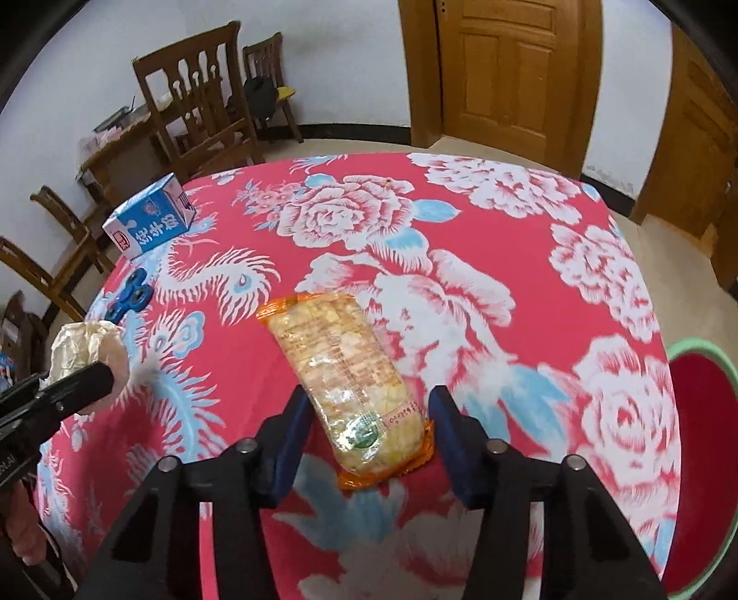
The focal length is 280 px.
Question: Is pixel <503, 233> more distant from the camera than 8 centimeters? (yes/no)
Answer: yes

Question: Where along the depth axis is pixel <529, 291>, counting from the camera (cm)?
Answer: 15.6 centimeters

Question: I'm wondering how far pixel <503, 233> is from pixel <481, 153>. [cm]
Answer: 160.3 centimeters

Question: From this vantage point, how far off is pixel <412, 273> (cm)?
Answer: 17.4 centimeters

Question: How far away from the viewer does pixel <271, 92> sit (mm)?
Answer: 1244 millimeters

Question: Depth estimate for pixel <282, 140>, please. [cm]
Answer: 184.8 centimeters

